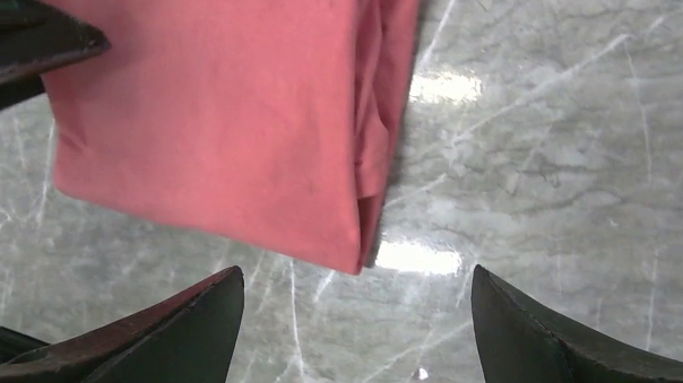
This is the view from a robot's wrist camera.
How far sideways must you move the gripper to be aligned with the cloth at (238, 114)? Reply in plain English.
For the fingers to line up with the cloth at (238, 114), the hand should shift 0.074 m to the left.
